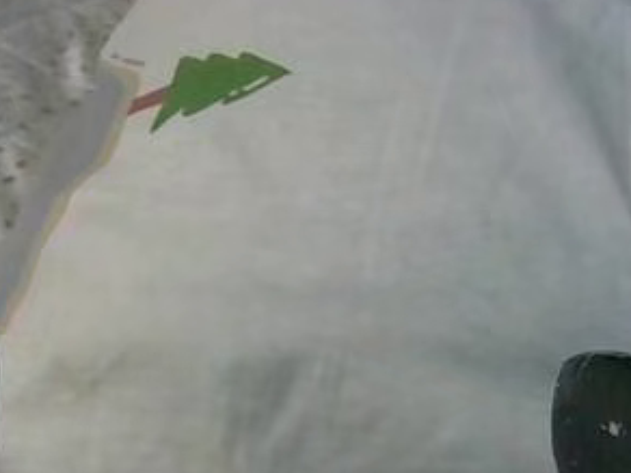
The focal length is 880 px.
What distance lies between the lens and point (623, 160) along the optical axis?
0.26 m

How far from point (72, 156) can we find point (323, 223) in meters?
0.11

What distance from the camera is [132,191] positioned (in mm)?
266

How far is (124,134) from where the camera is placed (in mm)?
290

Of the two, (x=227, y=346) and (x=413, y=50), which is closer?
(x=227, y=346)

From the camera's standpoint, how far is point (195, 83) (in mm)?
295

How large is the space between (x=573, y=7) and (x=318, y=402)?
0.17 metres

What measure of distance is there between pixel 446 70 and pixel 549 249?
0.07 metres

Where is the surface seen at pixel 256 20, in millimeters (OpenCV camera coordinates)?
(-21, -75, 314)

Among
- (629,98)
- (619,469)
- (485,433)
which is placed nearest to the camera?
(619,469)

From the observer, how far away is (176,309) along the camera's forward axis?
24.1 centimetres

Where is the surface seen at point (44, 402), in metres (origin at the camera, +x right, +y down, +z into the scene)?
(-0.076, 0.047, 0.241)

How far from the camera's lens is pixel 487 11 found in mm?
304

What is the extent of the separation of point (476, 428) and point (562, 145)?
0.09 meters

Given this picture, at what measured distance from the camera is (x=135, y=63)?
333mm

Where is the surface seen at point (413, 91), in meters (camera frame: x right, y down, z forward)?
(0.029, -0.043, 0.274)

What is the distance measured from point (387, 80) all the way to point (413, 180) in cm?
4.0

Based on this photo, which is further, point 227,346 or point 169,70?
point 169,70

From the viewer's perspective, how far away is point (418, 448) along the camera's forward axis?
0.763ft

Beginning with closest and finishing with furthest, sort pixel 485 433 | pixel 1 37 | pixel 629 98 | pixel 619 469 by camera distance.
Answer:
pixel 619 469, pixel 485 433, pixel 629 98, pixel 1 37

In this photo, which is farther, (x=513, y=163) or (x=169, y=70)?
(x=169, y=70)

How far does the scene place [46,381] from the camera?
0.24 metres

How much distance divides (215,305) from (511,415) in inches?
3.28
